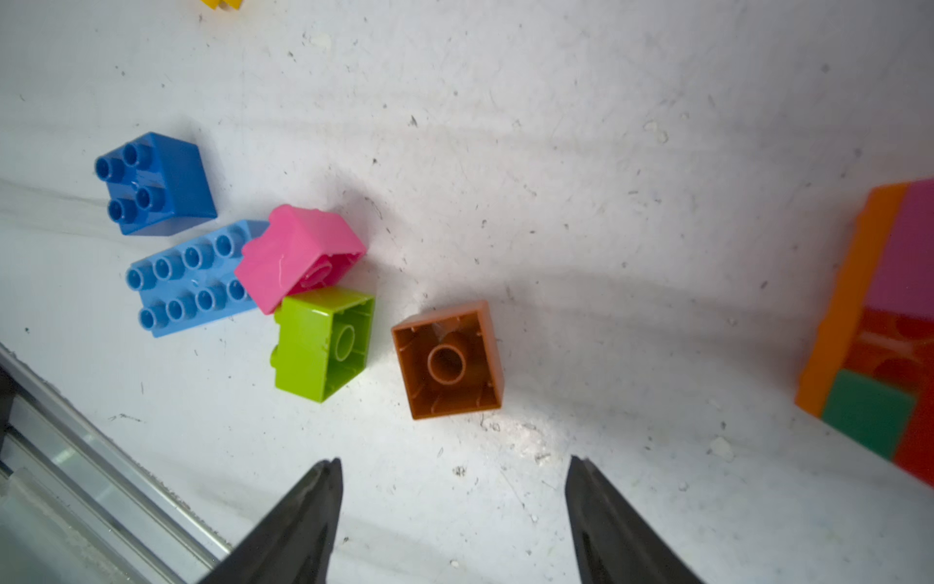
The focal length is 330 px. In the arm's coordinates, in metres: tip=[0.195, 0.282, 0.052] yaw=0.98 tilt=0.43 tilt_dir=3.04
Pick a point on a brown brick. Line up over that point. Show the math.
Brown brick: at (447, 359)
Spot straight below the gripper: (477, 416)
Gap right in the picture ≈ -0.009 m
Gap up in the picture ≈ 0.025 m
Picture right, in the arm's axes = (cos(yaw), sin(yaw)) = (cos(0.98), sin(0.98)) = (0.557, 0.830)
Picture up, in the arm's axes = (-sin(yaw), cos(yaw)) = (-0.830, 0.557)
Move = gap right · picture right + gap up · picture up = -0.009 · (0.557, 0.830) + 0.025 · (-0.830, 0.557) = (-0.026, 0.006) m
Goal = tip + move = (0.195, 0.282) + (-0.026, 0.006) = (0.169, 0.288) m
Distance to move = √((-0.026)² + 0.006²) = 0.027 m
Lined up to begin with (within 0.02 m)? 0.027 ≥ 0.02, so no
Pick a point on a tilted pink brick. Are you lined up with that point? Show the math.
Tilted pink brick: at (298, 256)
Spot straight below the gripper: (477, 416)
Gap right in the picture ≈ -0.055 m
Gap up in the picture ≈ 0.060 m
Picture right, in the arm's axes = (cos(yaw), sin(yaw)) = (cos(0.98), sin(0.98)) = (0.557, 0.830)
Picture up, in the arm's axes = (-sin(yaw), cos(yaw)) = (-0.830, 0.557)
Move = gap right · picture right + gap up · picture up = -0.055 · (0.557, 0.830) + 0.060 · (-0.830, 0.557) = (-0.080, -0.012) m
Goal = tip + move = (0.195, 0.282) + (-0.080, -0.012) = (0.115, 0.270) m
Distance to move = √((-0.080)² + (-0.012)²) = 0.081 m
Lined up (within 0.02 m)? 0.081 ≥ 0.02, so no
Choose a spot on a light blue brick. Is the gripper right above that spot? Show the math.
Light blue brick: at (189, 281)
Spot straight below the gripper: (477, 416)
Gap right in the picture ≈ -0.115 m
Gap up in the picture ≈ 0.051 m
Picture right, in the arm's axes = (cos(yaw), sin(yaw)) = (cos(0.98), sin(0.98)) = (0.557, 0.830)
Picture up, in the arm's axes = (-sin(yaw), cos(yaw)) = (-0.830, 0.557)
Move = gap right · picture right + gap up · picture up = -0.115 · (0.557, 0.830) + 0.051 · (-0.830, 0.557) = (-0.106, -0.067) m
Goal = tip + move = (0.195, 0.282) + (-0.106, -0.067) = (0.089, 0.215) m
Distance to move = √((-0.106)² + (-0.067)²) = 0.125 m
Lined up (within 0.02 m)? 0.125 ≥ 0.02, so no
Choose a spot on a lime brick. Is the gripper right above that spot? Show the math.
Lime brick: at (323, 344)
Spot straight below the gripper: (477, 416)
Gap right in the picture ≈ -0.047 m
Gap up in the picture ≈ 0.032 m
Picture right, in the arm's axes = (cos(yaw), sin(yaw)) = (cos(0.98), sin(0.98)) = (0.557, 0.830)
Picture up, in the arm's axes = (-sin(yaw), cos(yaw)) = (-0.830, 0.557)
Move = gap right · picture right + gap up · picture up = -0.047 · (0.557, 0.830) + 0.032 · (-0.830, 0.557) = (-0.053, -0.021) m
Goal = tip + move = (0.195, 0.282) + (-0.053, -0.021) = (0.142, 0.261) m
Distance to move = √((-0.053)² + (-0.021)²) = 0.057 m
Lined up (within 0.02 m)? 0.057 ≥ 0.02, so no
